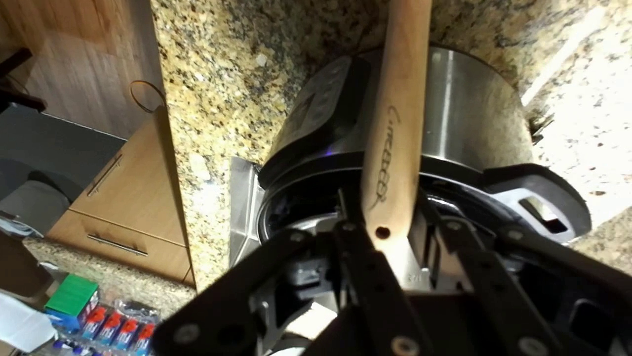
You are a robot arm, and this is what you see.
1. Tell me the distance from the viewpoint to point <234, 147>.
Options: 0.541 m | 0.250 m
0.541 m
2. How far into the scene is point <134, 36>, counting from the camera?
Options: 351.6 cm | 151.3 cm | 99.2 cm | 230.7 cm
151.3 cm
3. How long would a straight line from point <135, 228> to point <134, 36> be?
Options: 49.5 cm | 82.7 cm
82.7 cm
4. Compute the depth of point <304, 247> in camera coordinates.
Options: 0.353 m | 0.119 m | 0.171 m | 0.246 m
0.119 m
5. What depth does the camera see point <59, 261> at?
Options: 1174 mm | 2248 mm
1174 mm
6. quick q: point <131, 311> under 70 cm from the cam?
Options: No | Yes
No
